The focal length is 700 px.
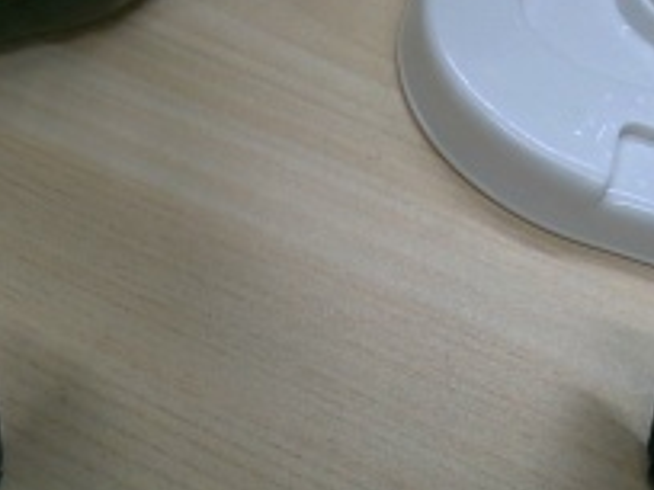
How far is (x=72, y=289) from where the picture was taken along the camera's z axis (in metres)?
0.11

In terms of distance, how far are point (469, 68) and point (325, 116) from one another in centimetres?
2.6

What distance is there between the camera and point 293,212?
119mm

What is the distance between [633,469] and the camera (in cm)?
10.1

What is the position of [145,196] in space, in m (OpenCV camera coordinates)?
(-0.031, -0.008, 0.118)

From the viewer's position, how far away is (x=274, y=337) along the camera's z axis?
0.11 m

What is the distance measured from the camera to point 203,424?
0.324ft

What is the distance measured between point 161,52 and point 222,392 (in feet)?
0.23

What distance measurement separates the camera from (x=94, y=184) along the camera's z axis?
0.12m

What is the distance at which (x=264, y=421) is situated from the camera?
0.10m

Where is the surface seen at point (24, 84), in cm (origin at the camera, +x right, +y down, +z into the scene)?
(-5.7, -3.0, 12.9)

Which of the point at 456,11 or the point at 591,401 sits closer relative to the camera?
the point at 591,401

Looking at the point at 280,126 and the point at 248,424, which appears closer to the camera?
the point at 248,424

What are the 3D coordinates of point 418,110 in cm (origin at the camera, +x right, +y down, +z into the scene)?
(1.6, -2.4, 12.9)

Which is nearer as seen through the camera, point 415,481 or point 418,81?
point 415,481

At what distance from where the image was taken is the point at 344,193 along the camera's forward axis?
12.2 cm

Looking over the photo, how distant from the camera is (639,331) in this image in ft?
0.37

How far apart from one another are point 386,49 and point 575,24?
0.03m

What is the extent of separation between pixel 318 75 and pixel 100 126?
0.04 m

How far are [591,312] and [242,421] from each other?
0.06 meters

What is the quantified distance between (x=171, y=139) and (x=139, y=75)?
0.02m
